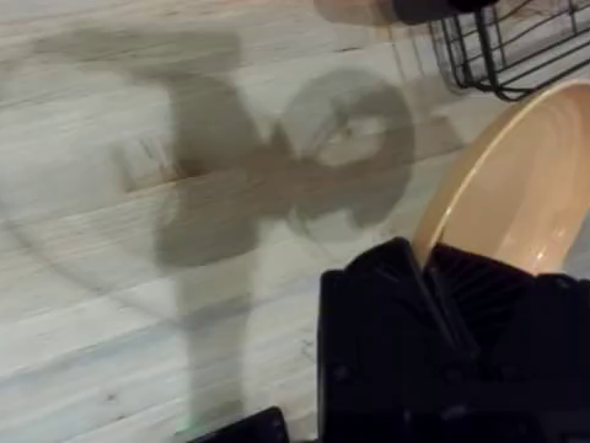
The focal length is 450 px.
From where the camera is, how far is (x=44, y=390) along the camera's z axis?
44.3 centimetres

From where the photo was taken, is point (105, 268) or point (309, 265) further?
point (309, 265)

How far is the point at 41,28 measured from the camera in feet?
1.25

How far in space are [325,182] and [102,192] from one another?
8.81 inches

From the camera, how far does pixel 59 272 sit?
0.42 m

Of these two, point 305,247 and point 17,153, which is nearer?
point 17,153

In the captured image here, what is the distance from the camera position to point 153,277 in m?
0.45

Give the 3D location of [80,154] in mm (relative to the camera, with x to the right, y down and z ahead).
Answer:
(-193, -60, 410)

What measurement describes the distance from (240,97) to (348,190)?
15.5cm

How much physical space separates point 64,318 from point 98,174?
0.14m

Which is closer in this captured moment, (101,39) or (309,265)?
(101,39)

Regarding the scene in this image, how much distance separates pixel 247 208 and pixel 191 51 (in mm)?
160

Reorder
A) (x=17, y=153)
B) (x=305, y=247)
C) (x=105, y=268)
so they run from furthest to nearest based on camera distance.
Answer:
(x=305, y=247) → (x=105, y=268) → (x=17, y=153)

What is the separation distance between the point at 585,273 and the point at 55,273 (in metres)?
0.70

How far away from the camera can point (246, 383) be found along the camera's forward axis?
1.688 feet

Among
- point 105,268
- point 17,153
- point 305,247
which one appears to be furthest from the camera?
point 305,247

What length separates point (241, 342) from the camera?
1.645 ft

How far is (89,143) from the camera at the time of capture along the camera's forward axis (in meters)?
0.41

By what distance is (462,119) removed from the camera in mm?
533

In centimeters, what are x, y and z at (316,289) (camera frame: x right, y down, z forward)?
(2.5, 7.9, 51.8)

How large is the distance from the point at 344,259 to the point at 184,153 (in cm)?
21.5

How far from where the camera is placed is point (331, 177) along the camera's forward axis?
19.48 inches

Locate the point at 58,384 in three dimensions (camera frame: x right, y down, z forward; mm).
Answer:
(-232, 160, 446)
